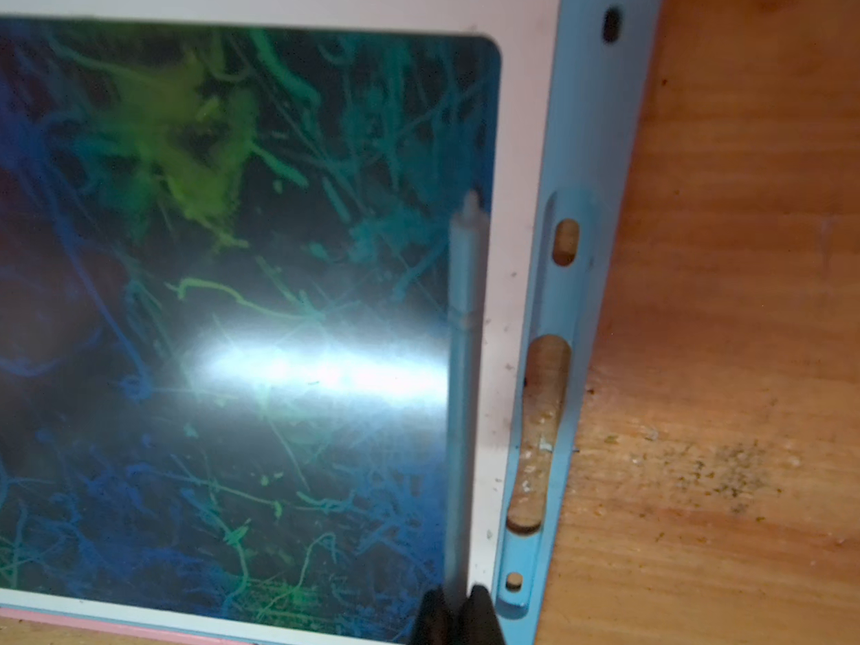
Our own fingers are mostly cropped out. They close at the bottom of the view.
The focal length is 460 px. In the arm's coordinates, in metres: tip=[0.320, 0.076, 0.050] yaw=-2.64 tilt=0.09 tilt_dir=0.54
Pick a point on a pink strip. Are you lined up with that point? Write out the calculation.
Pink strip: at (117, 628)
Where the gripper would land: (472, 493)
Error right in the image ≈ -0.136 m
Error up in the image ≈ -0.082 m
Image right, in the arm's axes = (cos(yaw), sin(yaw)) = (cos(-2.64), sin(-2.64)) = (-0.877, -0.481)
Image up, in the arm's axes = (-sin(yaw), cos(yaw)) = (0.481, -0.877)
Move = error right * image right + error up * image up = -0.136 * (-0.877, -0.481) + (-0.082) * (0.481, -0.877) = (0.080, 0.137) m
New position = tip + move = (0.320, 0.076) + (0.080, 0.137) = (0.400, 0.213) m
Distance to move = sqrt(0.080^2 + 0.137^2) = 0.159 m
Lined up (within 0.02 m)? 0.159 >= 0.02, so no
